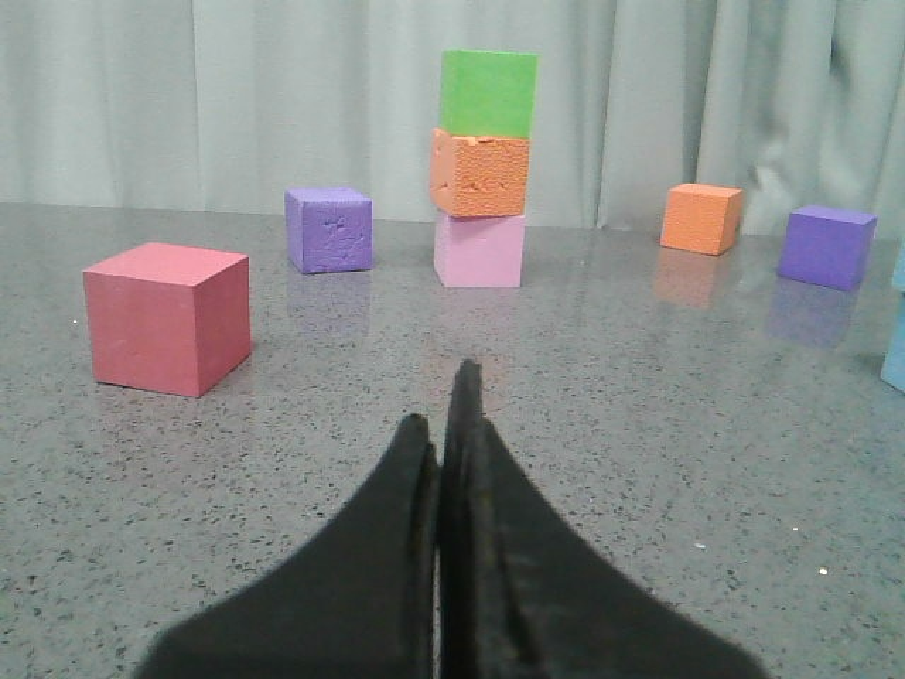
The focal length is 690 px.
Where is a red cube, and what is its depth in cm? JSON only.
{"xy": [167, 304], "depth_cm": 34.2}
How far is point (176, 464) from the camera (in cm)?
30.0
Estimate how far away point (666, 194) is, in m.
0.786
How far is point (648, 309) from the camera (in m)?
0.532
